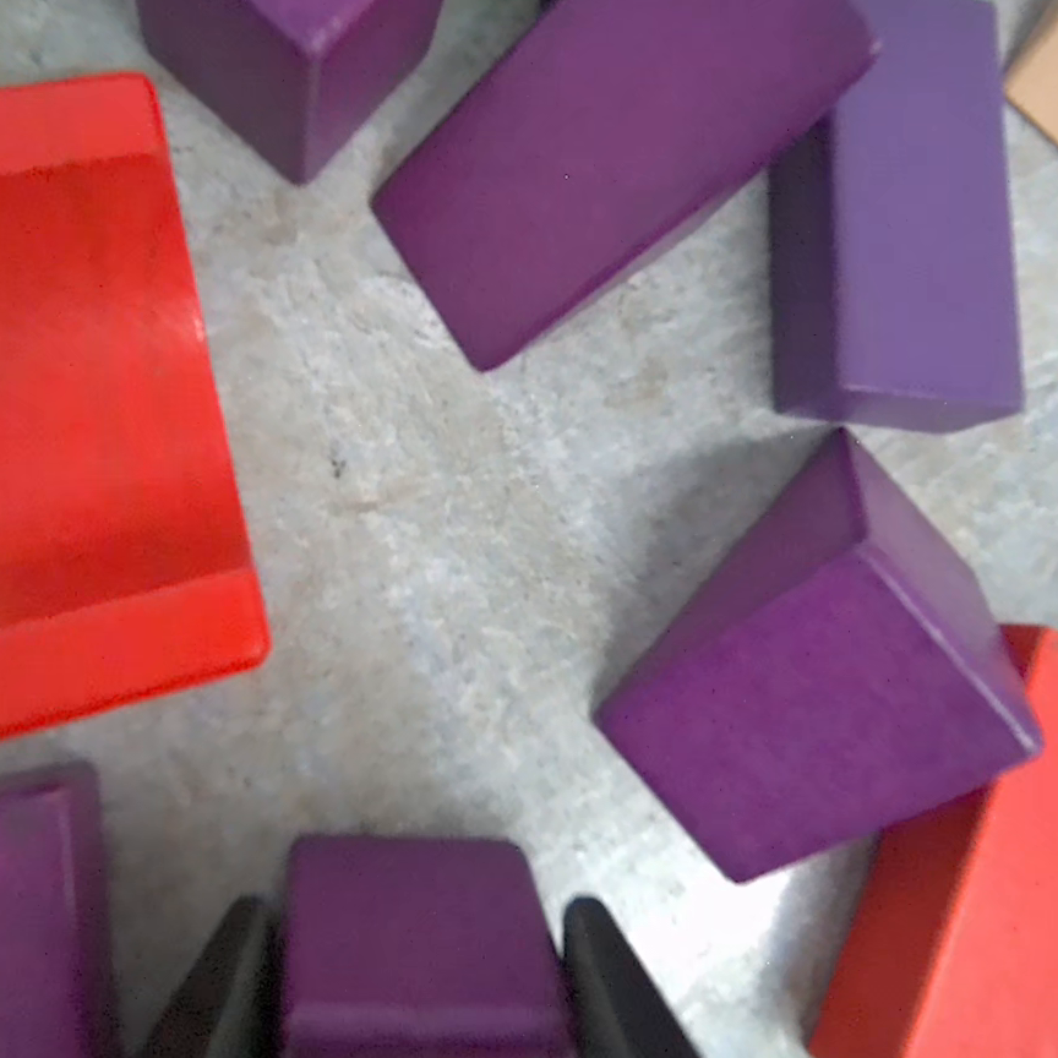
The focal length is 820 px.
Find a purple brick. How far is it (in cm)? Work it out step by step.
Pixel: (420, 1036)
Edge pixels: (278, 1009), (570, 1009)
Size in pixels = 570 - 278 = 292 px
Real size ≈ 2.8 cm
Depth = focal length * real size / size in pixels = 820 * 2.8 / 292 = 7.9 cm
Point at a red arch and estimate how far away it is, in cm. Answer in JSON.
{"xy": [74, 403], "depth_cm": 9.2}
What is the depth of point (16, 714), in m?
0.072
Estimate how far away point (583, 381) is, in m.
0.117
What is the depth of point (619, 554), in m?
0.113
